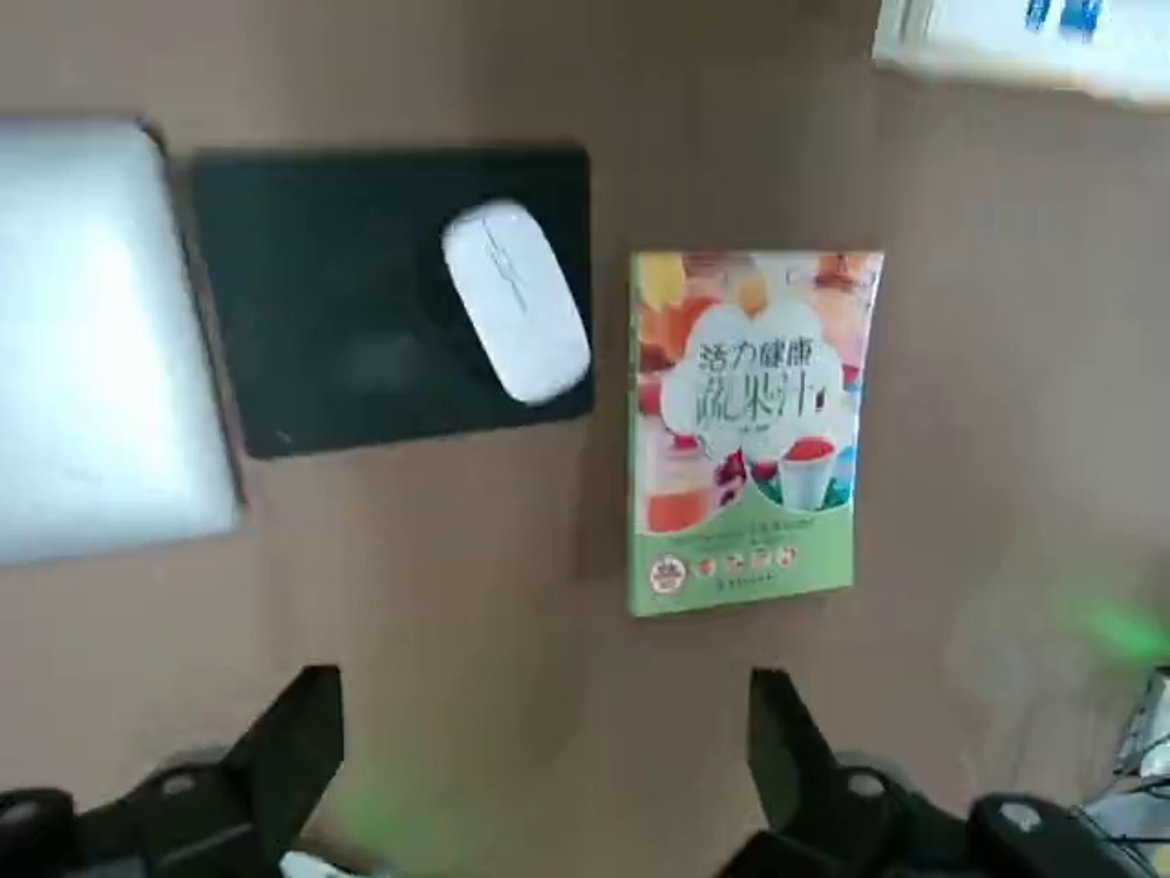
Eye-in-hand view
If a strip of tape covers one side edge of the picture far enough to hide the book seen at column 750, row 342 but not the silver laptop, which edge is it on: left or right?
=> right
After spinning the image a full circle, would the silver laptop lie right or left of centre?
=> left
